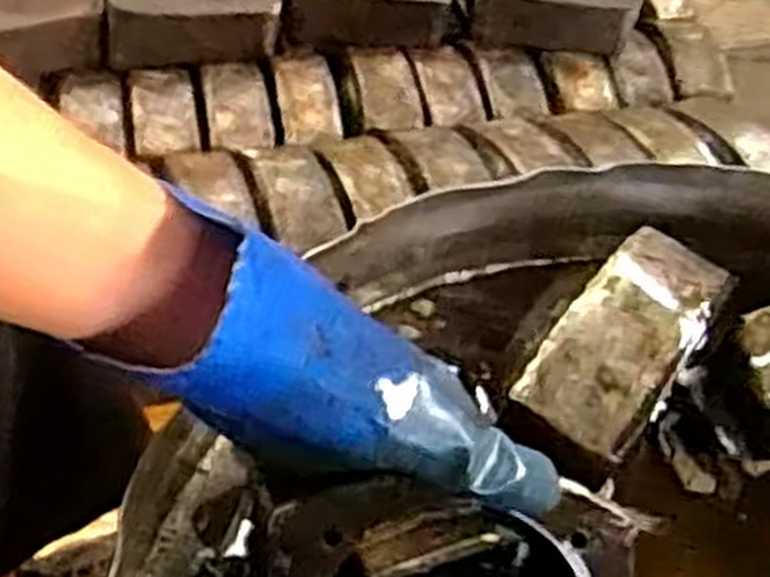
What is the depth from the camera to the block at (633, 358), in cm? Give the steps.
Opposite edges: (686, 248), (563, 436)
Actual size parallel to the image plane ≈ 11.2 cm
Apparent size = √((686 - 563)² + (436 - 248)²) = 225 px
Focal length ≈ 1070 px
Depth = focal length · actual size / apparent size = 1070 · 11.2 / 225 = 53.3 cm
